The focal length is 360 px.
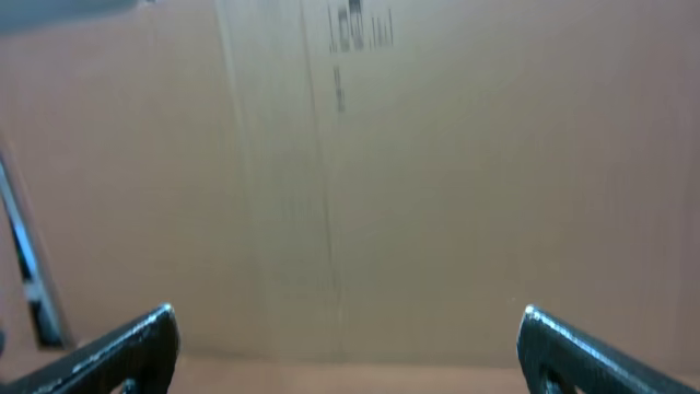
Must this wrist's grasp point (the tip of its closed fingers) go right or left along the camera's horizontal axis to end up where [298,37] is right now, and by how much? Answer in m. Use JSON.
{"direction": "left", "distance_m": 0.084}

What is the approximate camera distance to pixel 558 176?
577mm

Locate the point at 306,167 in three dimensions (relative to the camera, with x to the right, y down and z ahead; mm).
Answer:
(-75, -51, 664)

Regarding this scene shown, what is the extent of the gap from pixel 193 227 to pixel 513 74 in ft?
2.20

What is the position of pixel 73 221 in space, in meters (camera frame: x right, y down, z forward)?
(-0.656, 0.063, 0.844)

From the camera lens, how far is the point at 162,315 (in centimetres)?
8.9

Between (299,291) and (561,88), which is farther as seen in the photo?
(299,291)

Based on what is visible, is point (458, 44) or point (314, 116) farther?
point (314, 116)

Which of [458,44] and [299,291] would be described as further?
[299,291]

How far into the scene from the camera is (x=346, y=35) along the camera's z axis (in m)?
0.60

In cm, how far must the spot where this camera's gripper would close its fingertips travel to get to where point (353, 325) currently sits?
67.0

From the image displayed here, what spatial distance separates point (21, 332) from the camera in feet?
3.06

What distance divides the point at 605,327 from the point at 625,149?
31.5 centimetres

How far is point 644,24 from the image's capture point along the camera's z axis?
50.6cm

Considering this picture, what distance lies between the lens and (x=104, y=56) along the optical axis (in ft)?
2.30

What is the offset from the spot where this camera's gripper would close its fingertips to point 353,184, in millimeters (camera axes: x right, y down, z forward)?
(13, -55, 559)

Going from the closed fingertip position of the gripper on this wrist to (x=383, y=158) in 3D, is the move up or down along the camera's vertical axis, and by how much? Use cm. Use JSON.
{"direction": "up", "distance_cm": 10.1}

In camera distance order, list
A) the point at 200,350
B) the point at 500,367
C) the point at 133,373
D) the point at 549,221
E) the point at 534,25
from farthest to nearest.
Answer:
the point at 200,350 → the point at 500,367 → the point at 549,221 → the point at 534,25 → the point at 133,373

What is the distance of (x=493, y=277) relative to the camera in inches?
25.19

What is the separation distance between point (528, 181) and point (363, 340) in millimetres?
442

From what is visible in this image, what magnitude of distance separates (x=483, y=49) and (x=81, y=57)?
30.45 inches

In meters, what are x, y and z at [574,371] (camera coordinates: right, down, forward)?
(0.048, 0.037, 0.073)

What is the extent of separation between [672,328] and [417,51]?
63.5cm

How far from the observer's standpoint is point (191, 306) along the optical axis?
807 mm

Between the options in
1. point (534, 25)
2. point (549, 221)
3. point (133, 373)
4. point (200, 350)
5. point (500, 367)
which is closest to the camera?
point (133, 373)

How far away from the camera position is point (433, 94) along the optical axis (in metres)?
0.59

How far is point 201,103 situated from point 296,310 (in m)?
0.46
